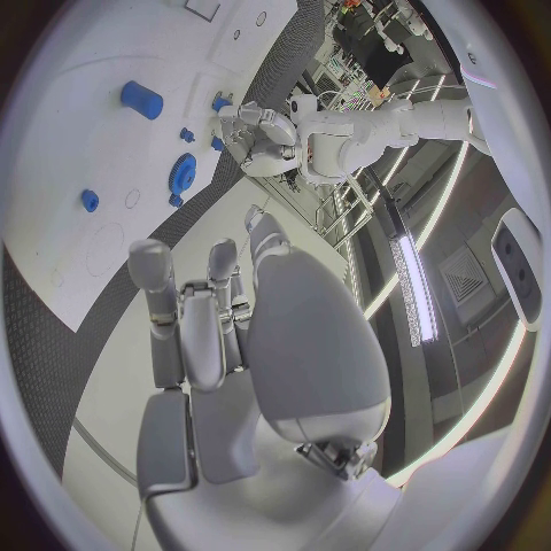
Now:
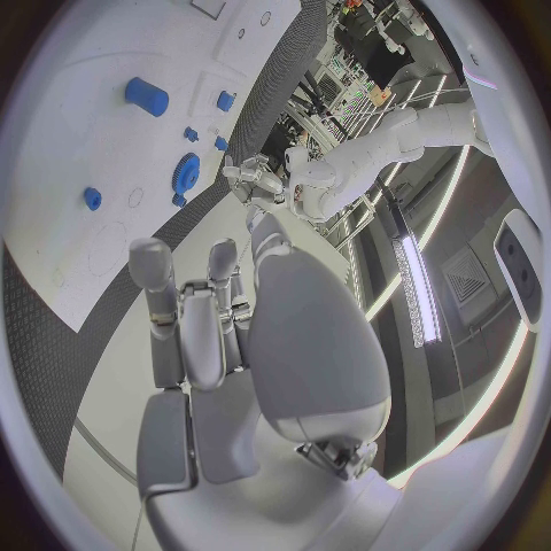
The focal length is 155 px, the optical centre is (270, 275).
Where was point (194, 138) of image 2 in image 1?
[190, 139]
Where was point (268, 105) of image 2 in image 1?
[265, 104]
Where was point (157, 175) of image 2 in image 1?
[154, 176]
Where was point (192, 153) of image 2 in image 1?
[188, 153]
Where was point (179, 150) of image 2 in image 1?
[175, 151]
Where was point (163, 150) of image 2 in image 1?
[159, 152]
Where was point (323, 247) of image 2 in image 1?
[321, 246]
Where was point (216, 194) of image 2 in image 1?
[213, 194]
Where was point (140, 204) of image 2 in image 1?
[137, 205]
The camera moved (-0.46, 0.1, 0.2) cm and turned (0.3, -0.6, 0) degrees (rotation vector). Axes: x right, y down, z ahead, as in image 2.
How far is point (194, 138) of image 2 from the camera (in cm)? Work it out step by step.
Same point in image 1: (190, 139)
Lens distortion: too large to triangulate
Estimated depth ~ 17.6 cm
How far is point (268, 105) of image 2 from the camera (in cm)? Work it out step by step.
Same point in image 1: (265, 104)
Lens distortion: too large to triangulate
Estimated depth ~ 36.5 cm
